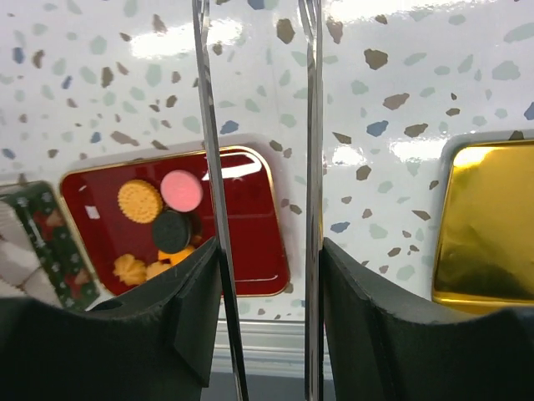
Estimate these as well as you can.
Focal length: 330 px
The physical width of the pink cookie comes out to 44 mm.
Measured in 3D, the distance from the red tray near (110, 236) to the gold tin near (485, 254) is 404 mm.
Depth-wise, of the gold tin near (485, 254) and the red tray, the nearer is the gold tin.
